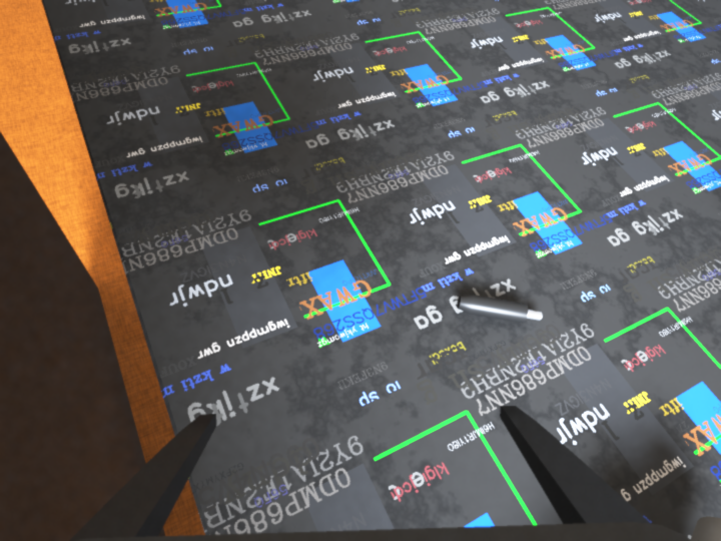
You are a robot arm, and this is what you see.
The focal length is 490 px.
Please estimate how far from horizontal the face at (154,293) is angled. 0 deg.
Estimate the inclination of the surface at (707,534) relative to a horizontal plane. 71 deg.
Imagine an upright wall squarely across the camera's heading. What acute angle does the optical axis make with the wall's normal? 56 deg.
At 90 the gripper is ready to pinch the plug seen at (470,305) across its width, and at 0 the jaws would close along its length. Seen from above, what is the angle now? 9 deg.
